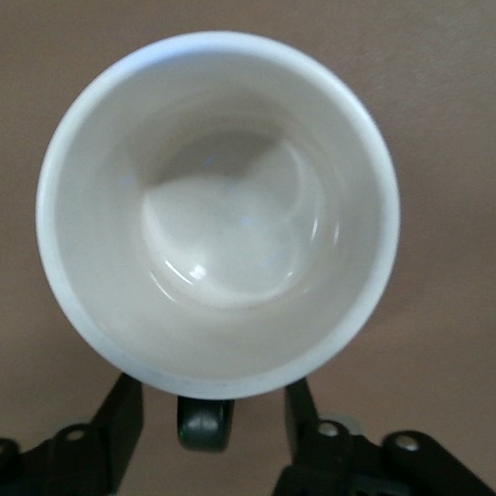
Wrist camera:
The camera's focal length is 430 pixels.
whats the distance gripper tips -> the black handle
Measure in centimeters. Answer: 2.3 cm.
